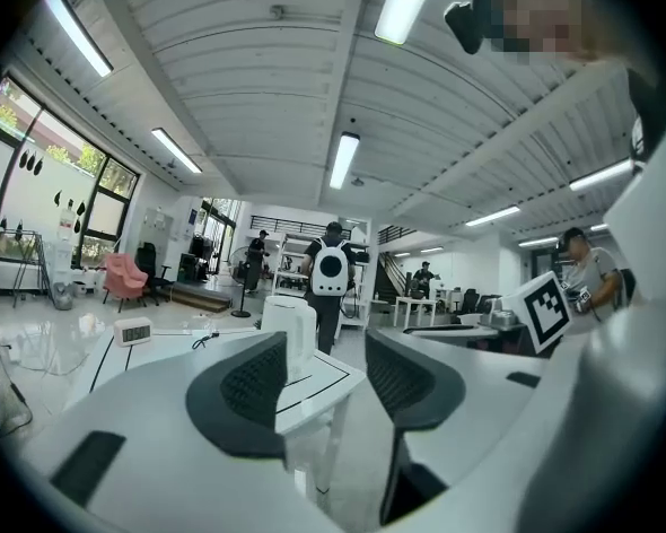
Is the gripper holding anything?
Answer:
No, its jaws are open and nothing is gripped between them.
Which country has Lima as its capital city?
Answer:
Lima is the capital of Peru.
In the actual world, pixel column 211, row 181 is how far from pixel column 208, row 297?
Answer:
They're about 2.70 m apart.
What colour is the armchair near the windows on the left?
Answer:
Pink
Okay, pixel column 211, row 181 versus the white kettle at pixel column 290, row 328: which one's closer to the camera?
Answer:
The white kettle at pixel column 290, row 328, I think.
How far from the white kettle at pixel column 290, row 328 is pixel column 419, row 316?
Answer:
Roughly 4.58 m in a straight line.
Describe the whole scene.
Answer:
This is a wide, fisheye view of a bright indoor workspace with a white ceiling, long strip lights and large windows on the left. A white table stands in front of the gripper, and several people are standing or working further back in the room. There are also chairs, shelves and desks around the space.
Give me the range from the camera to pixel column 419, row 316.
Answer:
Maybe 4.19 m.
